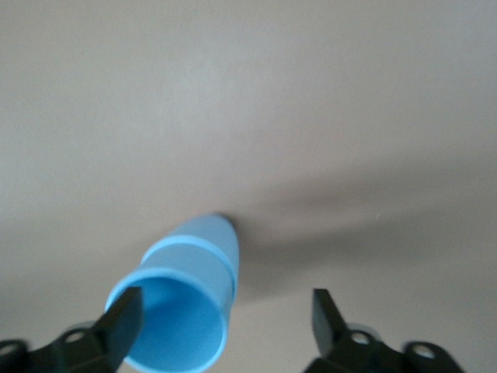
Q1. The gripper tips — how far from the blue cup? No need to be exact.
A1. 3 cm.

